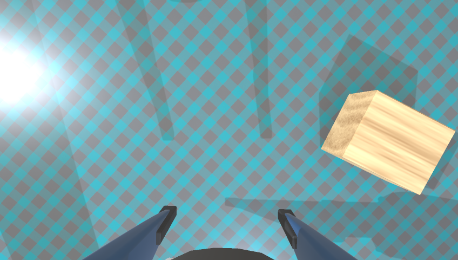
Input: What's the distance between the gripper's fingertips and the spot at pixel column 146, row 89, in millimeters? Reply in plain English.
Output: The gap between the jaw tips and the spot at pixel column 146, row 89 is about 122 mm.
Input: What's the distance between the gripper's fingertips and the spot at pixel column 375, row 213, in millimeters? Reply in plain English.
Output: The gap between the jaw tips and the spot at pixel column 375, row 213 is about 147 mm.
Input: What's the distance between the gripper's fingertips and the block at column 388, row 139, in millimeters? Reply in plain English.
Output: The gap between the jaw tips and the block at column 388, row 139 is about 130 mm.
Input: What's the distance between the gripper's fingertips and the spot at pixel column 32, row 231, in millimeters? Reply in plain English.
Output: The gap between the jaw tips and the spot at pixel column 32, row 231 is about 182 mm.
